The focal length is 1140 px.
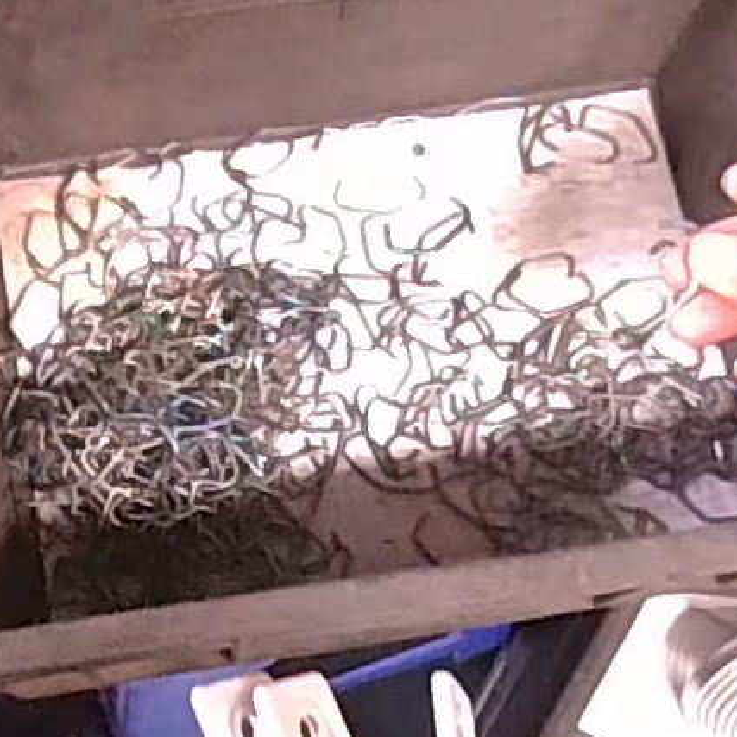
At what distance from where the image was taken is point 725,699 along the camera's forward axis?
580mm

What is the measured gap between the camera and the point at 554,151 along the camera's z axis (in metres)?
0.533

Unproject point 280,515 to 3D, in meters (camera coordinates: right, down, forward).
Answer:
(-0.036, 0.060, 0.456)

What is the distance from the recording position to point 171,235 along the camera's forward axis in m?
0.495

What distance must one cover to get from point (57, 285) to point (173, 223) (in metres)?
0.057

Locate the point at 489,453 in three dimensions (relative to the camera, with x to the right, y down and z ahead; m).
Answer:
(0.049, 0.036, 0.483)

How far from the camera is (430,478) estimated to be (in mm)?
479

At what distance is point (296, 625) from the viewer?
342mm

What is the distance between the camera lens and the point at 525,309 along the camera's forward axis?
1.672ft

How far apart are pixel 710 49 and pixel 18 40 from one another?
0.905 ft

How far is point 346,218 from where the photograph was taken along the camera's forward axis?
51.2 centimetres

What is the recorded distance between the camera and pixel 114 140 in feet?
1.625

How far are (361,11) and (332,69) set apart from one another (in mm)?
34

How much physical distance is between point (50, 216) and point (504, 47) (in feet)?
0.661

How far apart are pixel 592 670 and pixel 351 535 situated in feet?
0.399

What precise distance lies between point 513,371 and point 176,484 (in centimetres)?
15.4

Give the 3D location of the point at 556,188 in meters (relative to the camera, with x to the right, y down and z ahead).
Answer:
(0.080, -0.076, 0.528)

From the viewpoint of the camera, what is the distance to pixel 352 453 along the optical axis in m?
0.478
